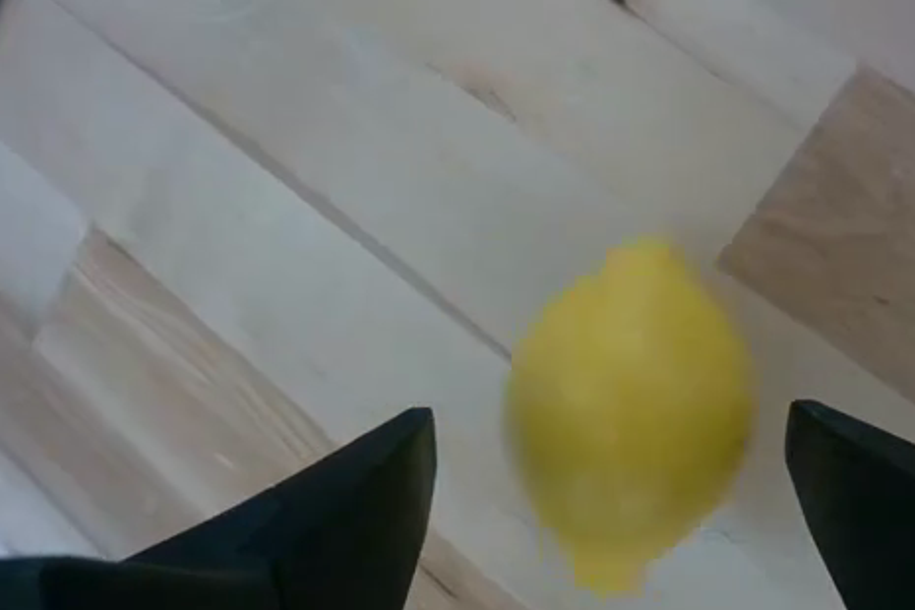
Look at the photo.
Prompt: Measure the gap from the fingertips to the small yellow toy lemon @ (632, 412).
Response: Approx. 0.5 cm

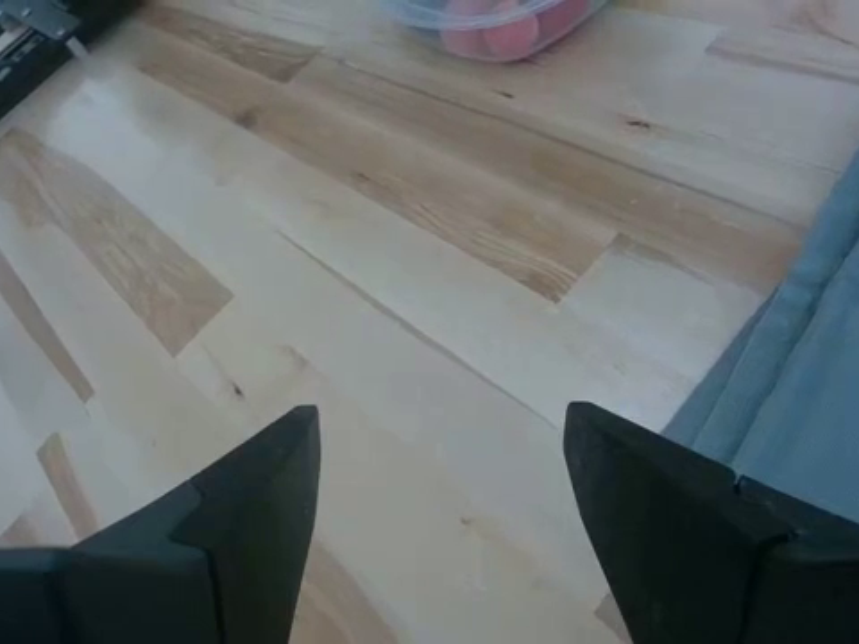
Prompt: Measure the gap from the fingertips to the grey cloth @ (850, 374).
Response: Approx. 15.8 cm

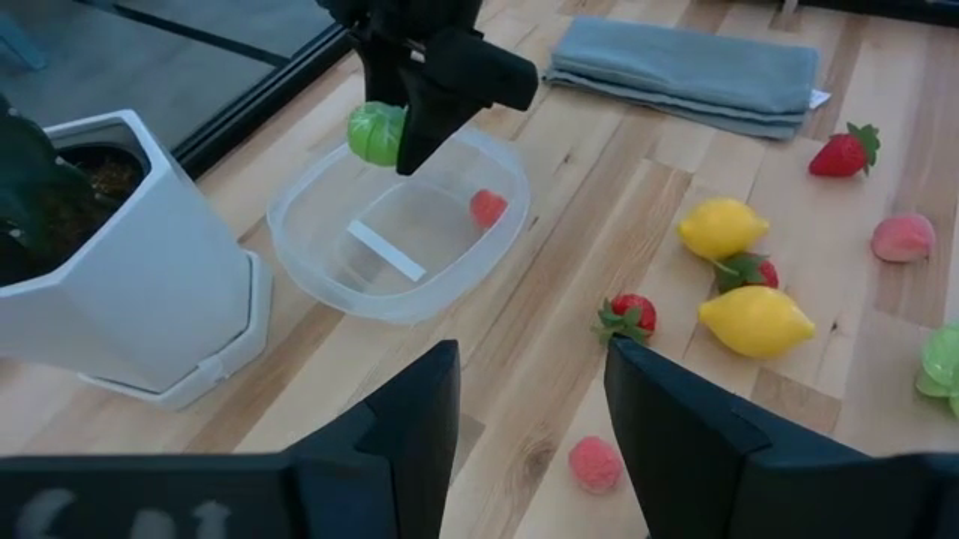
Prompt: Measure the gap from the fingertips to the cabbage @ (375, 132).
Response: Approx. 26.2 cm

